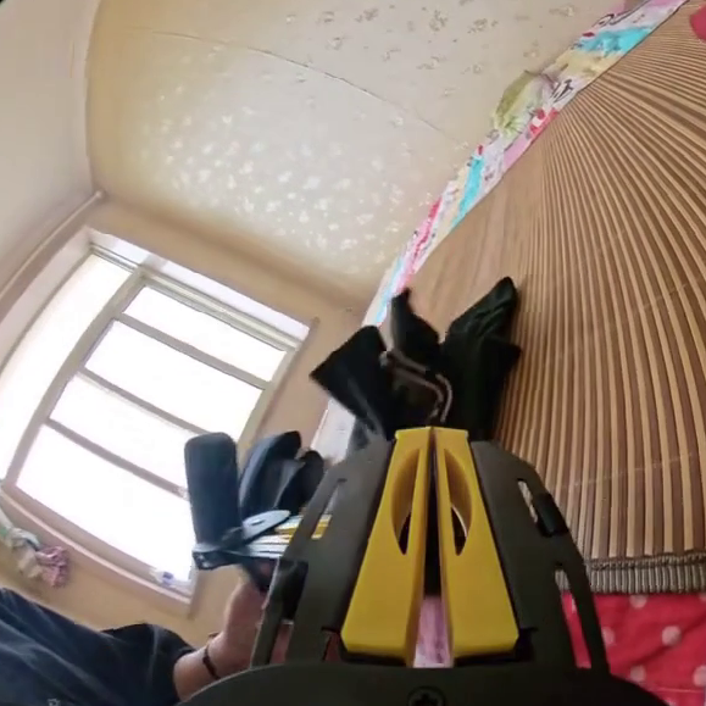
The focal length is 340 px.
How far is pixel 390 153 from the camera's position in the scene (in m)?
1.668

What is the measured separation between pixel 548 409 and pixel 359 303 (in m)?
2.470

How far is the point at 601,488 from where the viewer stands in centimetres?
13.8

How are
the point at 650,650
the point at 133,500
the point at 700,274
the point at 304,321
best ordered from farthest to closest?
the point at 304,321 > the point at 133,500 > the point at 700,274 > the point at 650,650

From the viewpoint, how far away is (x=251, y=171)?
2026 mm

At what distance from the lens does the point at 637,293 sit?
0.187 m

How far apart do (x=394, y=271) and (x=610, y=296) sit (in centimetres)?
174.2

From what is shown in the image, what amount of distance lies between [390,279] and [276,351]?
3.901 feet

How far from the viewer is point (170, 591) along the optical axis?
150.0 cm

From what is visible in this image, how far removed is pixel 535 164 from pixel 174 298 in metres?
2.689

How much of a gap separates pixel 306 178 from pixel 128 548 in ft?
7.872

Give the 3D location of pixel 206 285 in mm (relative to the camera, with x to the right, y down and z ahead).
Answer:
(-1128, -548, 2591)

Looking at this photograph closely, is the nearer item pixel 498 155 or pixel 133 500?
pixel 498 155

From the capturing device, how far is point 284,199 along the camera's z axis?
2.139 meters

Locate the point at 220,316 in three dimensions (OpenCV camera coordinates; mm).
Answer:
(-1032, -314, 2639)

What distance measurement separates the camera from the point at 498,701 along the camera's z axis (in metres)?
0.029

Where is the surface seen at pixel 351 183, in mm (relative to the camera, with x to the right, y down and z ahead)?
(-40, -973, 1901)

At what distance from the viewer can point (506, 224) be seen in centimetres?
56.0

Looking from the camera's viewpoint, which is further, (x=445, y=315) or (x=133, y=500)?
(x=133, y=500)

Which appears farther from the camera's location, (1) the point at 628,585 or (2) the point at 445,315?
(2) the point at 445,315

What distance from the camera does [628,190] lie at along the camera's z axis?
25.4 centimetres

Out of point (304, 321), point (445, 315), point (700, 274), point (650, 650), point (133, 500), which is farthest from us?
point (304, 321)

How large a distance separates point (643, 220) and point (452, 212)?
1035 millimetres
